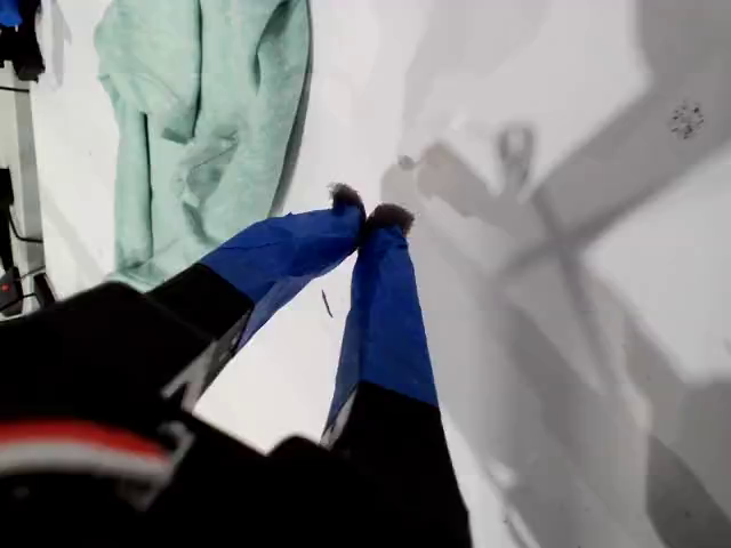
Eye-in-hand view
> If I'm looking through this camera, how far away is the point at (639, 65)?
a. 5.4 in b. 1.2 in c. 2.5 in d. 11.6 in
a
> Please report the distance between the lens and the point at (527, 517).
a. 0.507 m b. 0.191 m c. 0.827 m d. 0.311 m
b
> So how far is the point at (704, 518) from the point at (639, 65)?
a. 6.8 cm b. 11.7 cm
b
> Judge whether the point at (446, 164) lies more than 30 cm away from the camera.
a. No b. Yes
a
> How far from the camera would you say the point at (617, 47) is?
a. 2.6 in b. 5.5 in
b
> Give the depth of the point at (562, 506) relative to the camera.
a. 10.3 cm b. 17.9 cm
b
